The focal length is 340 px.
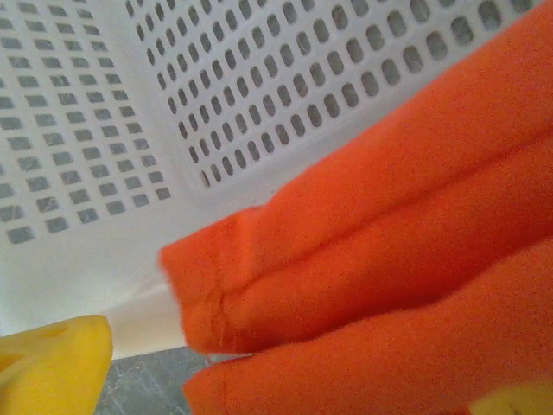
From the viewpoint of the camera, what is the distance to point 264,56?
167 mm

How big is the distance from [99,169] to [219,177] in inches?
2.46

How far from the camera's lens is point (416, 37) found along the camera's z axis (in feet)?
0.447

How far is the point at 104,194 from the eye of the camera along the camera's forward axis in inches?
6.82

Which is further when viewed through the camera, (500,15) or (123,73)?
(123,73)

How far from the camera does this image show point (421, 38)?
0.444ft

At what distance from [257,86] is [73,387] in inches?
5.70

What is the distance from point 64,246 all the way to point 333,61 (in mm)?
148

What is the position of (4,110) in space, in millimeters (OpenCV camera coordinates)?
(-127, -43, 154)

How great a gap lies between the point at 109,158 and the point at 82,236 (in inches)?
1.79

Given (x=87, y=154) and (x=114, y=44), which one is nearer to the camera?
(x=87, y=154)

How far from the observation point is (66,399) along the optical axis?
75 millimetres

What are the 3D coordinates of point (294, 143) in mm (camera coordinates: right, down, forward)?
(7, -31, 170)

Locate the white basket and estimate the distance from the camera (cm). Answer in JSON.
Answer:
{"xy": [130, 104], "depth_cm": 19.7}

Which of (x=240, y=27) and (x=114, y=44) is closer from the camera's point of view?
(x=240, y=27)

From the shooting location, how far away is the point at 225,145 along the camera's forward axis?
190mm

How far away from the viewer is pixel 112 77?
0.638 ft

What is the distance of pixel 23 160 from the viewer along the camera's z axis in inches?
6.03
